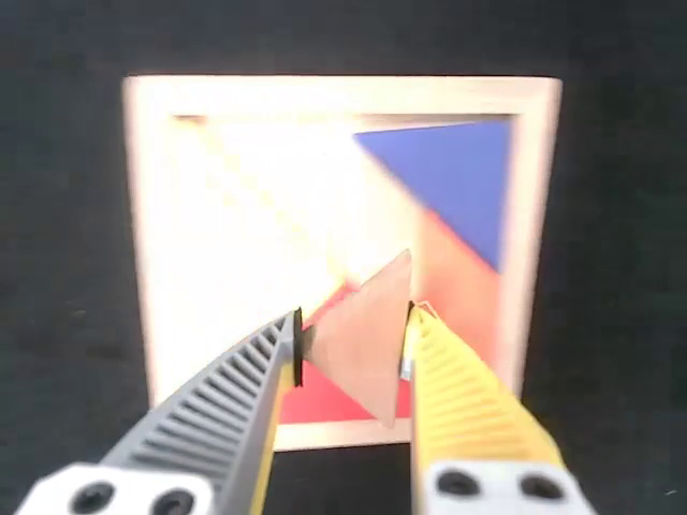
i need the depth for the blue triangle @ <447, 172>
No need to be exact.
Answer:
About 15 cm.
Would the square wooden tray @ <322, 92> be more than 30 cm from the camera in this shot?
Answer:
No.
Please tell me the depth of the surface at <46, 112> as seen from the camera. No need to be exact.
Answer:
About 14 cm.
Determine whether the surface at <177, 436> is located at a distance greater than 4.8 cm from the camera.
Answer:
Yes.
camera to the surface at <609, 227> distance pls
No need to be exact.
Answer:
About 16 cm.
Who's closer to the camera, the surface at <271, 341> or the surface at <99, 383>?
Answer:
The surface at <271, 341>.
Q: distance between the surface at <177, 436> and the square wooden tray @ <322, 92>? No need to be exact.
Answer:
About 10 cm.
